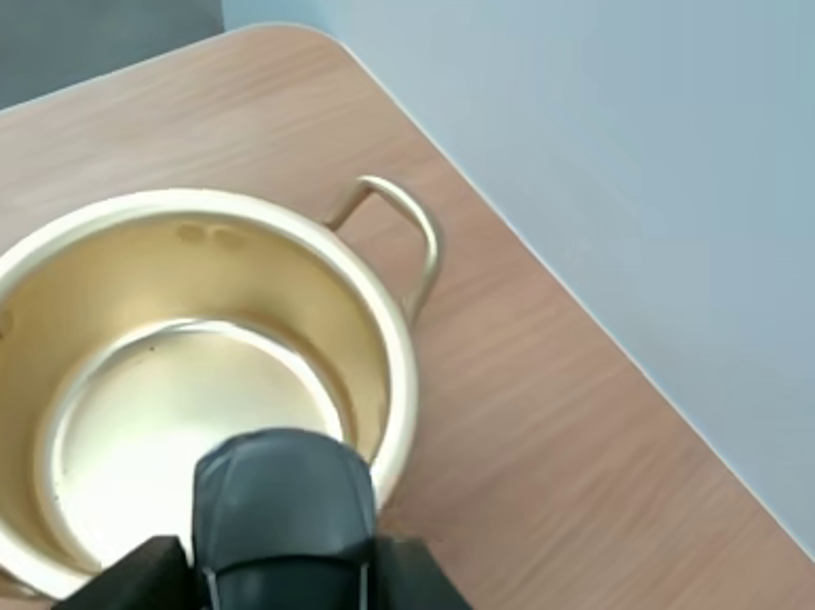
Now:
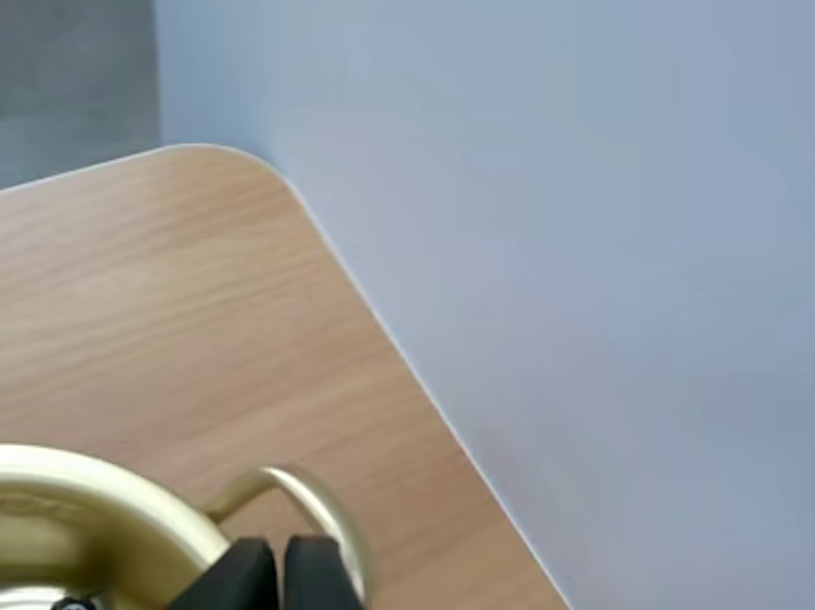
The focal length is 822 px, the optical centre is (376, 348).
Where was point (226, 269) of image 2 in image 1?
[304, 109]
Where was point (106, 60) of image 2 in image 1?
[148, 33]
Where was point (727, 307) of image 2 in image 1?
[662, 9]
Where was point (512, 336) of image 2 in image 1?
[527, 103]
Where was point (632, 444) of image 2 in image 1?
[619, 151]
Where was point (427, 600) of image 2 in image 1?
[485, 319]
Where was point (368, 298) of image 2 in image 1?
[416, 120]
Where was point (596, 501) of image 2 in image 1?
[602, 214]
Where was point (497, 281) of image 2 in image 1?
[511, 61]
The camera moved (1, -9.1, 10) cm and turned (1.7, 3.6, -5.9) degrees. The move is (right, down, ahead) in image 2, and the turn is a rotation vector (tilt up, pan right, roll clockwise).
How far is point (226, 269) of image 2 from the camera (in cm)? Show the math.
In image 1: (304, 109)
Lens distortion: small
Corrected for the turn = (304, 109) rotated by (-1.7, -3.6, 5.9) degrees = (276, 125)
Disparity in y = 125 - 269 = -144 px
Pixels from centre = 125 - 348 = -223 px
Depth = (focal length * move down - pixels from centre * move ahead) / disparity = (822 * (-9.1) - (-223) * 10) / (-144) = (-7480.2 - (-2230)) / (-144) = -5250.2 / (-144) = 36.5 cm
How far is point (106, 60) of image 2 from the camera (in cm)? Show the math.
In image 1: (148, 33)
Lens distortion: small
Corrected for the turn = (148, 33) rotated by (-1.7, -3.6, 5.9) degrees = (127, 31)
Disparity in y = 31 - 60 = -29 px
Pixels from centre = 31 - 348 = -317 px
Depth = (focal length * move down - pixels from centre * move ahead) / disparity = (822 * (-9.1) - (-317) * 10) / (-29) = (-7480.2 - (-3170)) / (-29) = -4310.2 / (-29) = 148.6 cm
